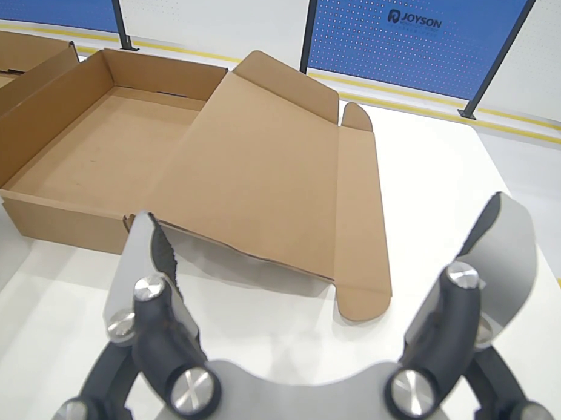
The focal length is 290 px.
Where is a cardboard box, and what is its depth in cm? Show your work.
Position in the image: (245, 159)
Edge pixels: (11, 109), (381, 205)
Apparent span = sqrt((381 - 11)^2 + (205 - 109)^2) = 382 px
True span ≈ 48.1 cm
Distance from the camera = focal length * true span / apparent span = 290 * 48.1 / 382 = 36.5 cm
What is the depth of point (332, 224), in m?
0.355
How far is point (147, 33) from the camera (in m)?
2.281
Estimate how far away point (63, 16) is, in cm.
221.2
